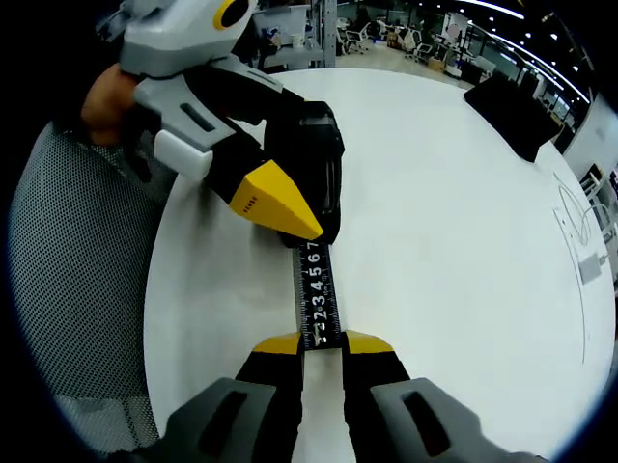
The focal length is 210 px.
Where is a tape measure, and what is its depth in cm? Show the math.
Pixel: (316, 298)
Opposite edges: (297, 298), (335, 293)
Size in pixels = sqrt((335 - 297)^2 + (298 - 293)^2) = 38 px
Actual size: about 2.4 cm
Depth = focal length * actual size / size in pixels = 210 * 2.4 / 38 = 13.3 cm
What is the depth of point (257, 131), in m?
0.232
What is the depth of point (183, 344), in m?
0.118
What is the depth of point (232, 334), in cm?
12.3
